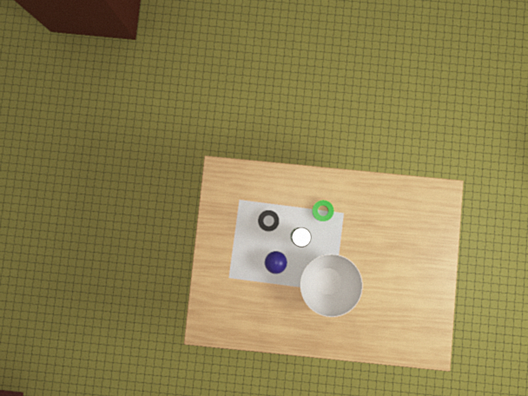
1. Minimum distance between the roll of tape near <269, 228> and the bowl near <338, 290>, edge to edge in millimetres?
145
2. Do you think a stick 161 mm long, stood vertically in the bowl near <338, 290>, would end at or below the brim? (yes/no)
No
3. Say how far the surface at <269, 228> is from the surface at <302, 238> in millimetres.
149
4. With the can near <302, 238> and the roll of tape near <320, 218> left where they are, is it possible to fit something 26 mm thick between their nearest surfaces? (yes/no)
Yes
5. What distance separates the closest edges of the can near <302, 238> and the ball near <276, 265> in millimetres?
43
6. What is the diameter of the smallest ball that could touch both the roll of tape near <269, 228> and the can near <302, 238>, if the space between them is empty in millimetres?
44
